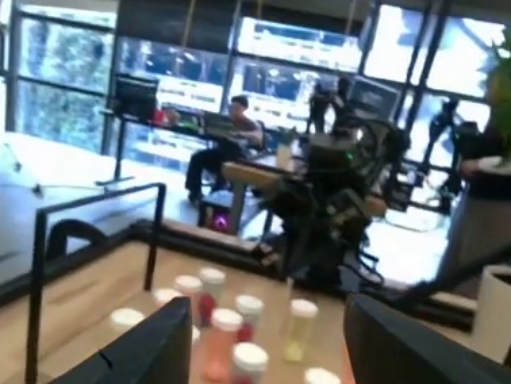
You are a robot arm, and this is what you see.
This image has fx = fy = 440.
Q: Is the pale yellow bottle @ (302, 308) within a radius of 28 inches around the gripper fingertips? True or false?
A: true
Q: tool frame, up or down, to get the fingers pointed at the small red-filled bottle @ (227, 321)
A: down
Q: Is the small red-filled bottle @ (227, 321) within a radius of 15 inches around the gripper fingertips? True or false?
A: true
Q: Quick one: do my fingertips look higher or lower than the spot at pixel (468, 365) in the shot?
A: higher
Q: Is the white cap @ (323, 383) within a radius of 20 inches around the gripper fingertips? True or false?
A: true
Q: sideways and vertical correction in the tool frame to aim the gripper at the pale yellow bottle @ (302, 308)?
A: 2.4 inches right; 6.0 inches down
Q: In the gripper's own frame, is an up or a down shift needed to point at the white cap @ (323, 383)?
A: down
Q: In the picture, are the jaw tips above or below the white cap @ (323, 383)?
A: above
